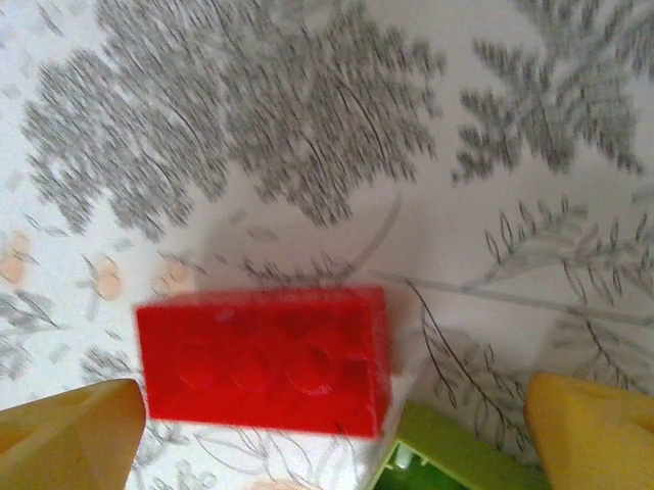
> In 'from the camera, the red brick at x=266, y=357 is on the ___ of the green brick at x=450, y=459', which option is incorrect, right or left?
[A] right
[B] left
A
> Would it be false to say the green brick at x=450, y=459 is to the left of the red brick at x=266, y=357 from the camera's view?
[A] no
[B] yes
B
